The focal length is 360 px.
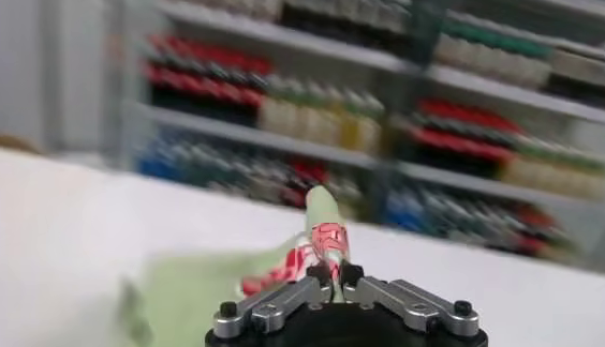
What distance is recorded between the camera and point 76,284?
37.2 centimetres

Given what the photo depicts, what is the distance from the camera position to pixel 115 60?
1.148 meters

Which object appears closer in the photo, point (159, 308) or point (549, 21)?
point (159, 308)

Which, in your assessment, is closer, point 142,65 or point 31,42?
point 142,65

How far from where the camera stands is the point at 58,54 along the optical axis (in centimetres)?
181.7

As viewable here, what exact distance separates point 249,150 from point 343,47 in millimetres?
607

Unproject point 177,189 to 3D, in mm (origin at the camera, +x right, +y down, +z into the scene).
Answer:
(-213, 27, 609)

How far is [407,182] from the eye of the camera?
1.608 metres

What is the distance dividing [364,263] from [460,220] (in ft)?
3.463

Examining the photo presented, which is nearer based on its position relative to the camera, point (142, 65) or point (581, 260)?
point (142, 65)

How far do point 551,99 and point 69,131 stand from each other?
229.3cm

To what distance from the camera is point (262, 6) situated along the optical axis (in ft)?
3.958

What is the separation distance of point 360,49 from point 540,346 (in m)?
1.036

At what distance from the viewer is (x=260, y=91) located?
1.286 m

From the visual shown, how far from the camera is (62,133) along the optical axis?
77.46 inches

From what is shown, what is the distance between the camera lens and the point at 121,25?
3.790 ft

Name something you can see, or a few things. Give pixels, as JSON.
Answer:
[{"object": "shirt", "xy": [323, 231]}]

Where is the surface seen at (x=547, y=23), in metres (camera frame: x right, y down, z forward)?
(1.002, -0.615, 1.425)
